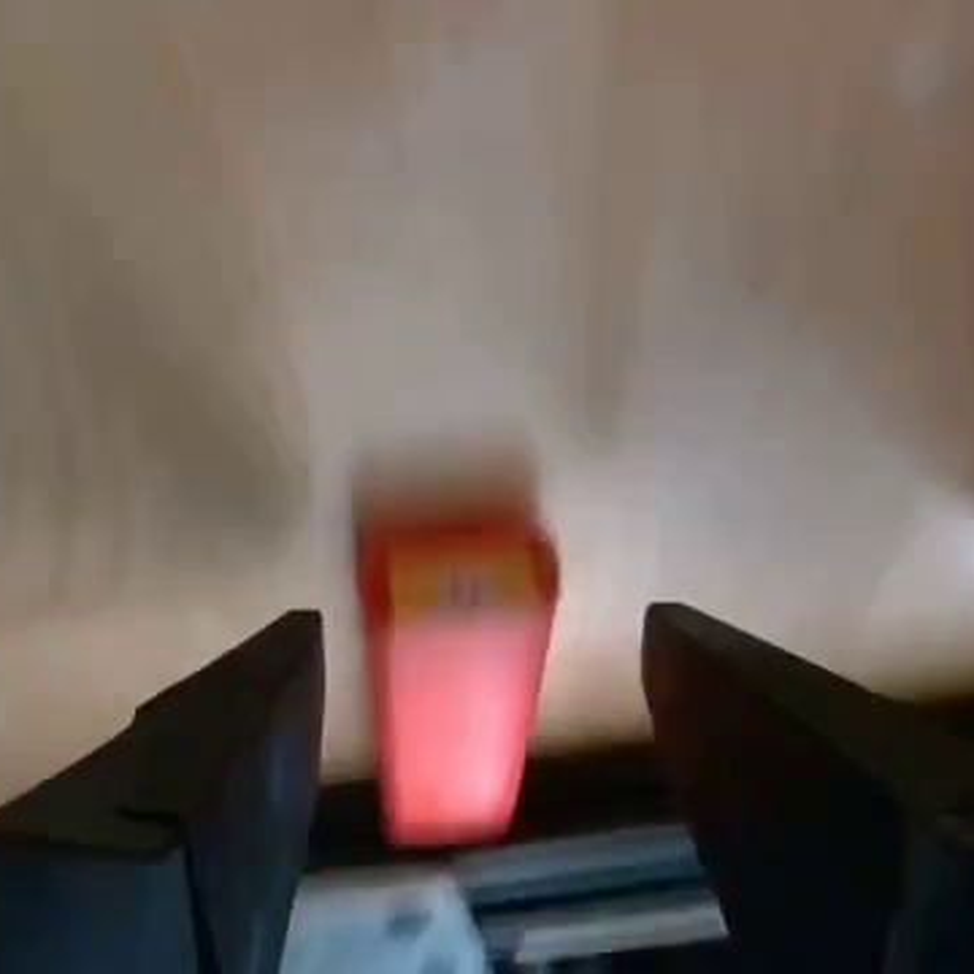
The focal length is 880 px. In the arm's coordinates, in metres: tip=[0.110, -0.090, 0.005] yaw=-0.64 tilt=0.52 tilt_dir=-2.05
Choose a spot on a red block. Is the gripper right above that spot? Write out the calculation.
Red block: at (453, 675)
Spot straight below the gripper: (485, 638)
Error right in the image ≈ -0.004 m
Error up in the image ≈ -0.005 m
Image right, in the arm's axes = (cos(yaw), sin(yaw)) = (cos(-0.64), sin(-0.64)) = (0.802, -0.597)
Image up, in the arm's axes = (-sin(yaw), cos(yaw)) = (0.597, 0.802)
Move = error right × image right + error up × image up = -0.004 × (0.802, -0.597) + (-0.005) × (0.597, 0.802) = (-0.006, -0.002) m
New position = tip + move = (0.110, -0.090) + (-0.006, -0.002) = (0.104, -0.092) m
Distance to move = √((-0.006)² + (-0.002)²) = 0.006 m
Lined up (within 0.02 m)? 0.006 < 0.02, so yes
